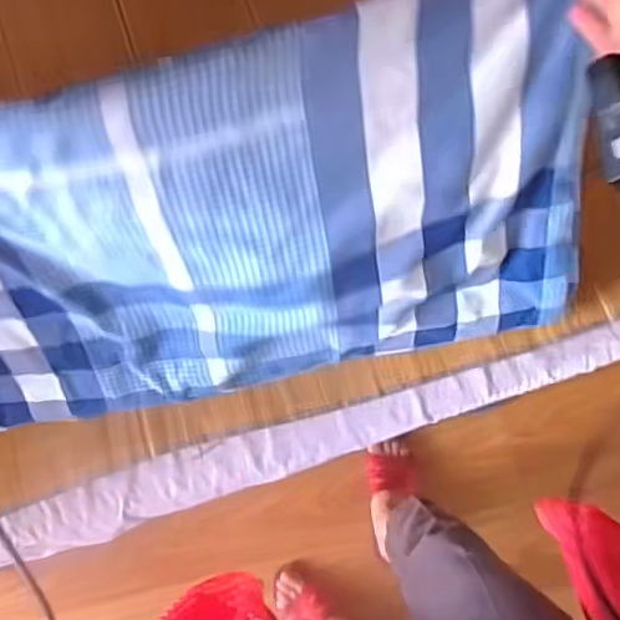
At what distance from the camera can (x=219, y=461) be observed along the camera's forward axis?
951 mm

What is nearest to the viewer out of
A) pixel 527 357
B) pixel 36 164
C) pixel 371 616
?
pixel 36 164

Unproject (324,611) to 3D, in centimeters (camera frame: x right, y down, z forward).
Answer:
(2.3, 52.1, 123.1)

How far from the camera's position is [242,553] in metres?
1.250

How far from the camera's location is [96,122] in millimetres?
570

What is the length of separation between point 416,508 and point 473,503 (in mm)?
328

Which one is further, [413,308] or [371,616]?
[371,616]

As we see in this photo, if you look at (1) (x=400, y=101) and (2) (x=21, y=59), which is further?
(2) (x=21, y=59)

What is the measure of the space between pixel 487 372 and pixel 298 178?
0.439 meters

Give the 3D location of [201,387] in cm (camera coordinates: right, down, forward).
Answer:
(-14.0, 10.0, 89.6)

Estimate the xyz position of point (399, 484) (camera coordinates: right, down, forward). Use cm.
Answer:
(14.6, 29.2, 120.0)

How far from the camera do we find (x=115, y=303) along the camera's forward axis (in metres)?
0.787

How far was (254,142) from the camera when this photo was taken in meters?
0.636

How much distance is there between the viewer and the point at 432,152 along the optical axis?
0.671 metres

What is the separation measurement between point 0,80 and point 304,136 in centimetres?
61.7

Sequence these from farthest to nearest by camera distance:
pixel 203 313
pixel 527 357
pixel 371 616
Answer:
pixel 371 616 → pixel 527 357 → pixel 203 313

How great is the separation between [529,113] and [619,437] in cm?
73.5

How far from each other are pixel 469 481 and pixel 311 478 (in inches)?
11.57

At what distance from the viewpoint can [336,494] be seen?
4.151 ft

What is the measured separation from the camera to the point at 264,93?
607mm

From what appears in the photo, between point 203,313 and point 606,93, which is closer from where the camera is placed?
point 606,93

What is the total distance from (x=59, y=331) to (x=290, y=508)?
62.0 centimetres

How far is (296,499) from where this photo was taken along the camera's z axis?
1.267 metres
